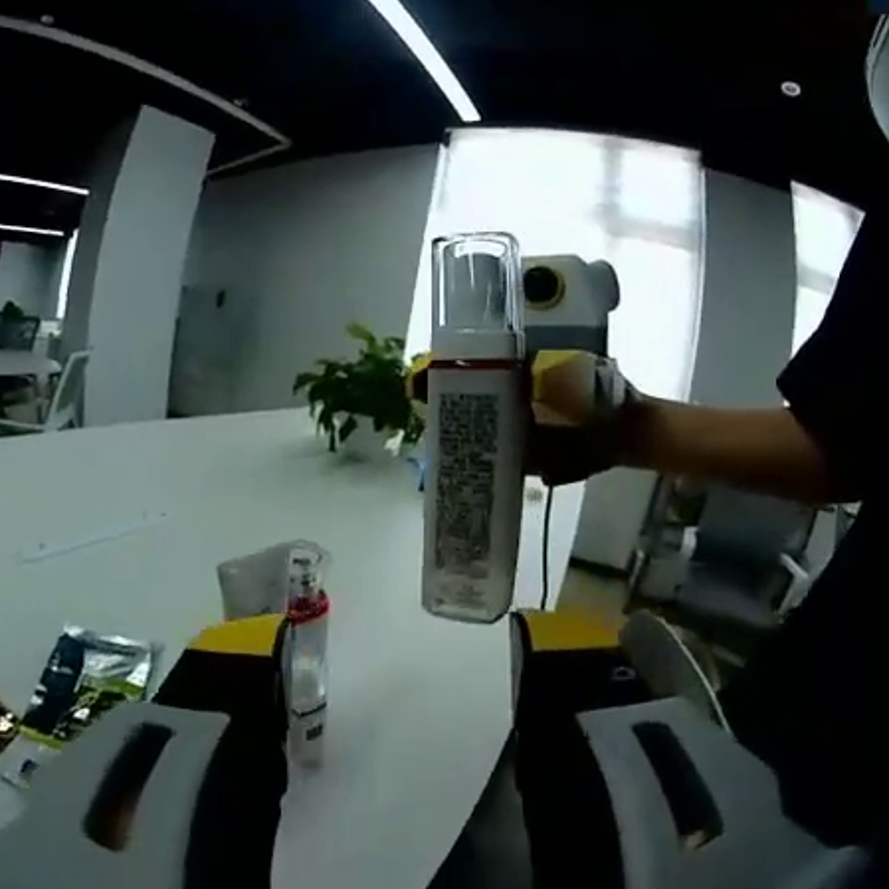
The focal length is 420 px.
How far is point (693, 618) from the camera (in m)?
1.23
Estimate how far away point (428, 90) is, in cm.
223.4
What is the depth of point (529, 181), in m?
2.27
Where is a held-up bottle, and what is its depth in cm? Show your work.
Pixel: (472, 446)
Endpoints: (425, 425), (524, 428)
Size in pixels = √((524 − 425)² + (428 − 425)²) = 99 px
Real size ≈ 3.0 cm
Distance from the camera = focal length × real size / size in pixels = 420 × 3.0 / 99 = 12.7 cm
